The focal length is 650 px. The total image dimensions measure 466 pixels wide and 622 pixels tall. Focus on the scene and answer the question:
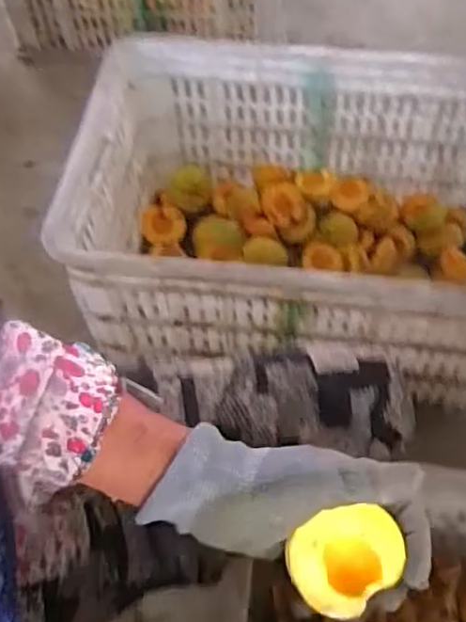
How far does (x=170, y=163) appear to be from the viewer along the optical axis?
0.994 metres

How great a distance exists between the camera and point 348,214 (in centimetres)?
94.0

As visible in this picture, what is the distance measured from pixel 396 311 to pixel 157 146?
0.477 metres

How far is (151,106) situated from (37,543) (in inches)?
24.52

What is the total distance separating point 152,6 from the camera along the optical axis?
1.150 metres

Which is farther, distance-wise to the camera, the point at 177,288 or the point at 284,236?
the point at 284,236

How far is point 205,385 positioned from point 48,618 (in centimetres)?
18.5

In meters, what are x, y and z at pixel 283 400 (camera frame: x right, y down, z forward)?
(0.036, 0.063, 0.463)

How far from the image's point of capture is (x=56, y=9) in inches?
45.97

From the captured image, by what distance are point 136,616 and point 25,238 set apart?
2.080ft

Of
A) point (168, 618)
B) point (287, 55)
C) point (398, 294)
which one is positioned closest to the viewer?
point (398, 294)

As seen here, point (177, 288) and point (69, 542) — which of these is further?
point (177, 288)

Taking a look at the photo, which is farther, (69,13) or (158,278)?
(69,13)

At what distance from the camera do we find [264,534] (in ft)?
1.113

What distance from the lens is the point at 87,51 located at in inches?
48.61

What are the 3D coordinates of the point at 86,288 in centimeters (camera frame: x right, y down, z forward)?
(-15.2, -2.3, 69.3)

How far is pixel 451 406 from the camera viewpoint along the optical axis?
81.9cm

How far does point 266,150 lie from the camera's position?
3.102 ft

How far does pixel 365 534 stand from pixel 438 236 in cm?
68.4

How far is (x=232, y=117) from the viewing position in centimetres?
90.7

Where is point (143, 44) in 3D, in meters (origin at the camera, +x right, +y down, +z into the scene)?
(-0.109, -0.326, 0.814)

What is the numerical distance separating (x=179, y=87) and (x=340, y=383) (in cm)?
53.9

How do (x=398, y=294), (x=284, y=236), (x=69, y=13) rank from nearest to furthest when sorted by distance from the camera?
(x=398, y=294)
(x=284, y=236)
(x=69, y=13)
